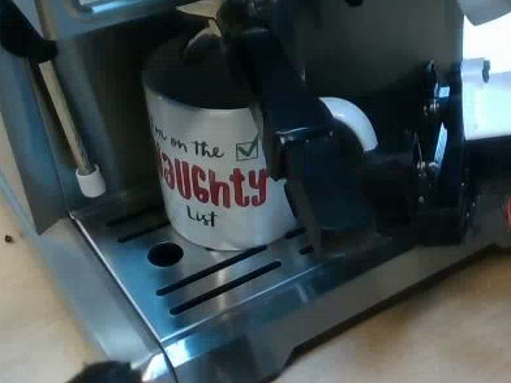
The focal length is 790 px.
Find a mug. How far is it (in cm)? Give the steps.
Position in the image: (223, 202)
Edge pixels: (177, 37), (241, 249)
Size in pixels = √((241 − 177)² + (249 − 37)²) = 221 px
Real size ≈ 11.4 cm
Depth = focal length × real size / size in pixels = 790 × 11.4 / 221 = 40.8 cm
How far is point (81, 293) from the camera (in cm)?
41.3
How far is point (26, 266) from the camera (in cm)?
49.0
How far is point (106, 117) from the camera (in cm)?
41.3
